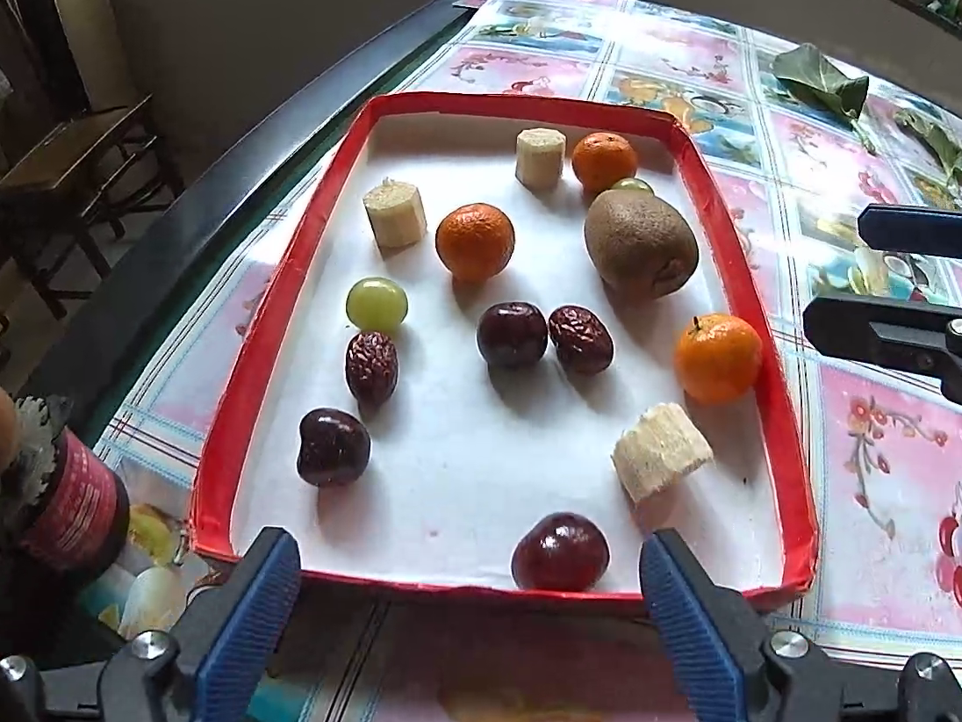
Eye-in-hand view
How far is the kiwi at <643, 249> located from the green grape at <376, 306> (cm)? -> 11.4
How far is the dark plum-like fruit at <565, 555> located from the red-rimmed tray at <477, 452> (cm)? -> 5.7
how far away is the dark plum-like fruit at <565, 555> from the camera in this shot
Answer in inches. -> 6.1
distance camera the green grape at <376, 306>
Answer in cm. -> 21.8
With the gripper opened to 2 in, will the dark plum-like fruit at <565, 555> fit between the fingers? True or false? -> true
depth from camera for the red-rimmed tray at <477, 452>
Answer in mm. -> 198
